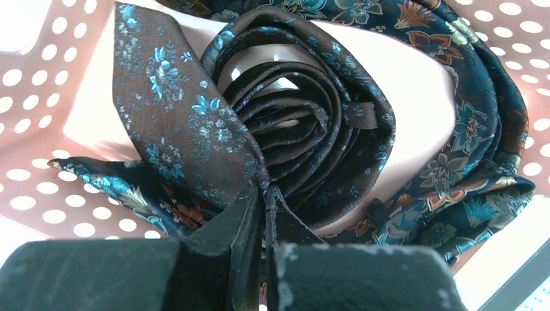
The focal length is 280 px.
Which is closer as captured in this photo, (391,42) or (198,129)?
(198,129)

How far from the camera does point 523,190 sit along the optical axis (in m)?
0.154

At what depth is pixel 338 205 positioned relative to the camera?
16.7cm

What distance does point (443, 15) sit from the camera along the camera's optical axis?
148 millimetres

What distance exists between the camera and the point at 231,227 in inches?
3.46

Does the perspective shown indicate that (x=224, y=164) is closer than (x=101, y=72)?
Yes

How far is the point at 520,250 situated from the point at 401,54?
13.4 centimetres

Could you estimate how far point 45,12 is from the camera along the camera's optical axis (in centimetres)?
12.8

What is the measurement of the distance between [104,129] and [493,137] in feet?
0.814

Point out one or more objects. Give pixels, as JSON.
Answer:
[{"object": "dark blue tie", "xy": [480, 129]}, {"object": "brown tie", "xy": [175, 123]}]

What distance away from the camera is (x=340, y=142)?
0.165 meters

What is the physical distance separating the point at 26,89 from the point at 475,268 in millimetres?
269

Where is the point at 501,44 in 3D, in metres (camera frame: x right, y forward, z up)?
(0.126, 0.153, 0.063)

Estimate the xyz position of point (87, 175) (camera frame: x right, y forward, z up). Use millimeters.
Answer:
(-99, 148, -9)

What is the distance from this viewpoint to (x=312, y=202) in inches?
6.90

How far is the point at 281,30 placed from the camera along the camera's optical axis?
14.9 centimetres

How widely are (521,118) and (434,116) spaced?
4.5 cm
